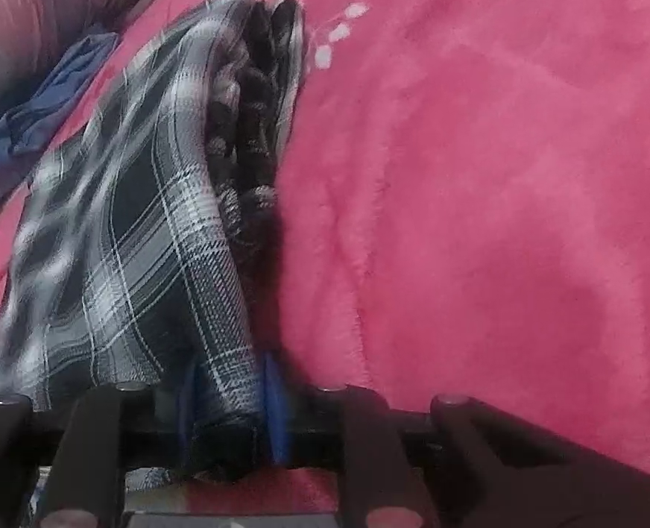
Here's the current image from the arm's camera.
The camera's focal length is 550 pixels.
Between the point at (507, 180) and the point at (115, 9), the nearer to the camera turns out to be the point at (507, 180).
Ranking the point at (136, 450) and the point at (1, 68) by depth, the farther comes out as the point at (1, 68).
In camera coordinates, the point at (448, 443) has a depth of 81 millimetres.
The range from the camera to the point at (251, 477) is 121 millimetres.
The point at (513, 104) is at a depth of 145 millimetres.
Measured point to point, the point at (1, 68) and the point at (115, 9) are 193 millimetres apart.
